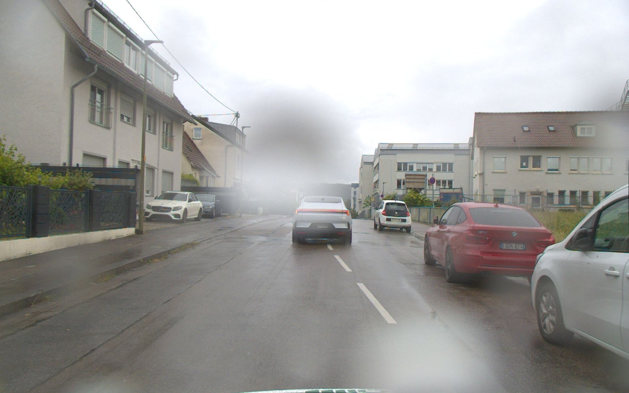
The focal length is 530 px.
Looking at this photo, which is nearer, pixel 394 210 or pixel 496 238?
pixel 496 238

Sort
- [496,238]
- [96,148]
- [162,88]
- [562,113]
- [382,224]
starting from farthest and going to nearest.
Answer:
[562,113] > [162,88] > [382,224] > [96,148] > [496,238]

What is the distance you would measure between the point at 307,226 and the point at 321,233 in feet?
1.61

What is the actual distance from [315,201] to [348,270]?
622 cm

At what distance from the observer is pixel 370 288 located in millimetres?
8712

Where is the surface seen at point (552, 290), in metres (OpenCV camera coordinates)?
(2.63, 1.05, 5.96)

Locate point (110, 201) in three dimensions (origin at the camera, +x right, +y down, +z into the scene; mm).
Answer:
(-7065, 257, 17856)

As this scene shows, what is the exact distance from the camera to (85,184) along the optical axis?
16.1 meters

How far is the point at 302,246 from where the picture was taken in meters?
16.2

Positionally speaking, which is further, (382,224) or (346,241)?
(382,224)

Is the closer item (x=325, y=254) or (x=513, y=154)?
(x=325, y=254)

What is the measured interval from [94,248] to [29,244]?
189 cm

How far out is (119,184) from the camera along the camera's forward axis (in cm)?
1775

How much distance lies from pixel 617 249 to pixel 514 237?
4338 millimetres

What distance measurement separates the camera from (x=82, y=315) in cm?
702

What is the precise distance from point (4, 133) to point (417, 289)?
17439mm

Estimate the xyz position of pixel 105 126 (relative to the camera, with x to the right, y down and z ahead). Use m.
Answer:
(-9.59, -2.85, 23.68)

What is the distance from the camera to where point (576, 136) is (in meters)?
51.0

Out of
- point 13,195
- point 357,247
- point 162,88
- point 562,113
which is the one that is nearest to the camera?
point 13,195

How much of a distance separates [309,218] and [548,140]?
41.3m

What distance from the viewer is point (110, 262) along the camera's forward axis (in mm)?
10963

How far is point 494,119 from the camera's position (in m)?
55.9

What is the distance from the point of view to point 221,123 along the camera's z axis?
183ft
